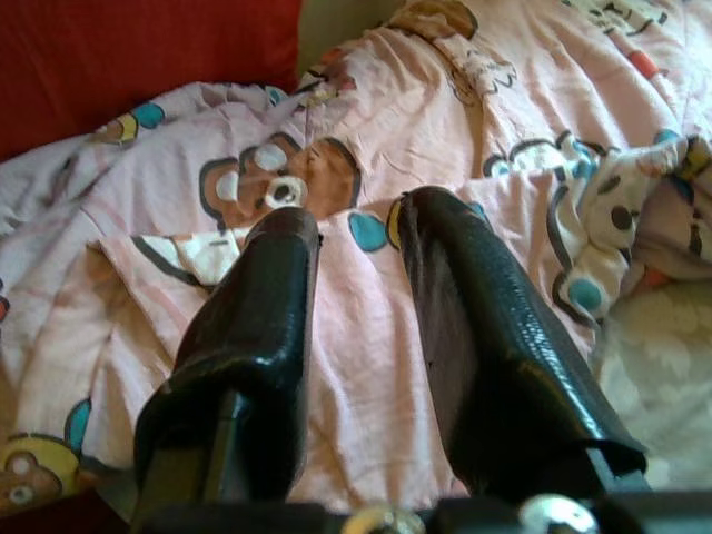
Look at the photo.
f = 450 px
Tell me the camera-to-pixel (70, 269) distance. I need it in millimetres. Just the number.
358
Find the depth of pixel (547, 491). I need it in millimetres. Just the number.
70
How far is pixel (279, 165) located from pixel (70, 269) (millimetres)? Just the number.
254
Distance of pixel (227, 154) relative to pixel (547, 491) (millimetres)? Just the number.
508
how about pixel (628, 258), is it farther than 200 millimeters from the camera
yes
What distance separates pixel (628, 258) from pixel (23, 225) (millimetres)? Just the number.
532
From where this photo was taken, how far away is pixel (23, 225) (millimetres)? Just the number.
397
